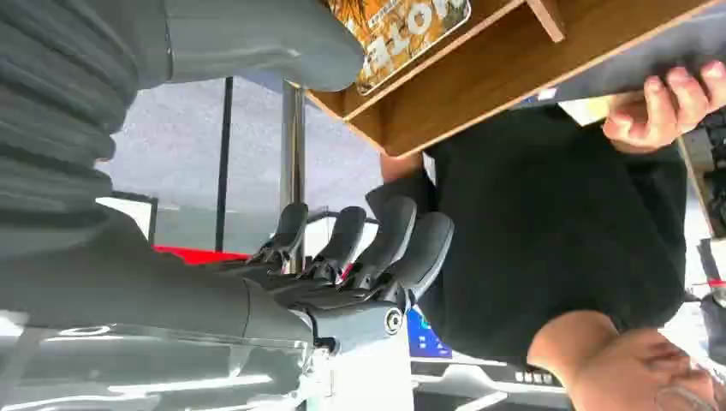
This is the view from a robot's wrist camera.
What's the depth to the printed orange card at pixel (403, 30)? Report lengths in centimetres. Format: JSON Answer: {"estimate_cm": 12.7}
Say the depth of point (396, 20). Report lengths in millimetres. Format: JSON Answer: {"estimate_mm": 128}
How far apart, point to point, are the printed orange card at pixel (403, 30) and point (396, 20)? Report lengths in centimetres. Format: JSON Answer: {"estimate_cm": 0.5}
